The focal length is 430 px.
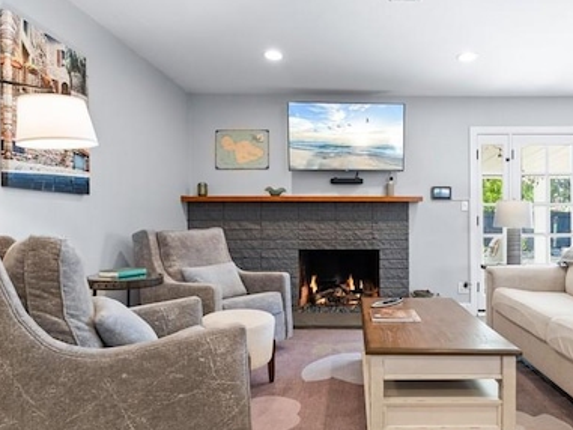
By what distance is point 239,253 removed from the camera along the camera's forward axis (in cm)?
437

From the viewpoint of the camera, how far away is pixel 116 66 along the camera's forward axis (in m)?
3.27

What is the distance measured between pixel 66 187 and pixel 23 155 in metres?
0.33

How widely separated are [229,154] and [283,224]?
96cm

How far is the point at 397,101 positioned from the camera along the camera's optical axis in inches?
172

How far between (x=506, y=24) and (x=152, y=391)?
9.43ft

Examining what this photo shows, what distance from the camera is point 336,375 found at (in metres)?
2.65

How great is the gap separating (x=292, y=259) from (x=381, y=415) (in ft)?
8.52

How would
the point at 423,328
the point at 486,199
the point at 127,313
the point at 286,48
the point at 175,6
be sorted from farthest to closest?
the point at 486,199 → the point at 286,48 → the point at 175,6 → the point at 423,328 → the point at 127,313

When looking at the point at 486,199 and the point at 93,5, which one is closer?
the point at 93,5

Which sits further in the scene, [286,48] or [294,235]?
[294,235]

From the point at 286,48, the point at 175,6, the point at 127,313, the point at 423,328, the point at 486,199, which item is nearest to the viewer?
the point at 127,313

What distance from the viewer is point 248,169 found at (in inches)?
180

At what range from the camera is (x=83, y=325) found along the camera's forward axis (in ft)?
4.83

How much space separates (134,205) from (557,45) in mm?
3406

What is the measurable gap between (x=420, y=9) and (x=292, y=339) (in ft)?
8.59

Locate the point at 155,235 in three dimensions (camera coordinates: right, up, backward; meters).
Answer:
(-0.93, -0.15, -3.35)

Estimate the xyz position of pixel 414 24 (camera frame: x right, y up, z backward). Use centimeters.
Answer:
(85, 126, -275)

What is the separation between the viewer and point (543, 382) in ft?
7.60

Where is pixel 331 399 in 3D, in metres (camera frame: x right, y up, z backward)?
(0.25, -0.99, -2.30)

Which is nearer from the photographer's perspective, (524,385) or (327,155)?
(524,385)

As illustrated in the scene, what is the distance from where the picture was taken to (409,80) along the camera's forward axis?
3.87 m

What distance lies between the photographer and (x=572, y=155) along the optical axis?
13.4 feet
